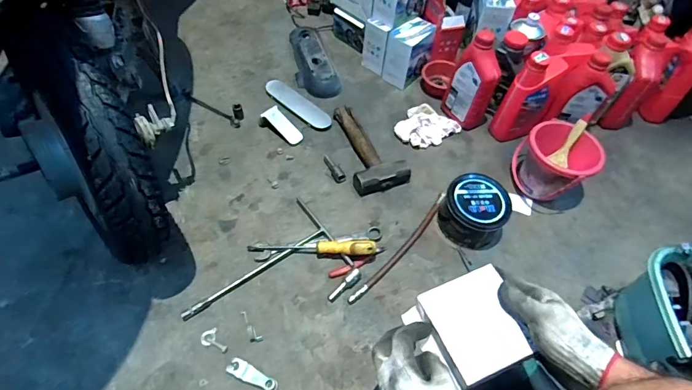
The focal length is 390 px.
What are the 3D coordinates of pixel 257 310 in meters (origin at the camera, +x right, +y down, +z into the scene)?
(-0.162, 0.210, 0.713)

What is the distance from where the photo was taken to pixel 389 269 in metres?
0.778

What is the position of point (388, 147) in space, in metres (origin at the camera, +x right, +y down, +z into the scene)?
(0.106, -0.120, 0.984)

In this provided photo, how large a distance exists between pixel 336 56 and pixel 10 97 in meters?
0.864

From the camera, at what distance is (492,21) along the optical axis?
1016 mm

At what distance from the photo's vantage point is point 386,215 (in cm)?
85.7

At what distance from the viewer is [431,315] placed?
0.453m

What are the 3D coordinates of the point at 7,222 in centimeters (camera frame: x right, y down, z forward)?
(-69.5, 5.7, 80.2)

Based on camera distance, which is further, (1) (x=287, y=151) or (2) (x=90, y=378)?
(1) (x=287, y=151)

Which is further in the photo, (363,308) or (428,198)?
(428,198)

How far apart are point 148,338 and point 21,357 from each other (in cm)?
20.4

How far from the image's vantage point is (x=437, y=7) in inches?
42.00

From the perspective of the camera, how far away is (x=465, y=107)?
0.993 m

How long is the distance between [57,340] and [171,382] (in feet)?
0.716

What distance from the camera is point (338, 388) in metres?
0.648

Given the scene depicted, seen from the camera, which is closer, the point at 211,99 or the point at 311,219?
the point at 311,219

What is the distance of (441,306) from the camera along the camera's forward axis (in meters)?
0.459

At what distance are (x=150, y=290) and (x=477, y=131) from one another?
0.866 meters

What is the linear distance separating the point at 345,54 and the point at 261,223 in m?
0.692

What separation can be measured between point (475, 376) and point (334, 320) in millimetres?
345

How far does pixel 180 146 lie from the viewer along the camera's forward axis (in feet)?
3.110

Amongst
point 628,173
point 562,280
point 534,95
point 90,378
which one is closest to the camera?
point 90,378

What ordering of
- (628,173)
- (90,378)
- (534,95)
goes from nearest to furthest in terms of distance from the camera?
(90,378)
(534,95)
(628,173)
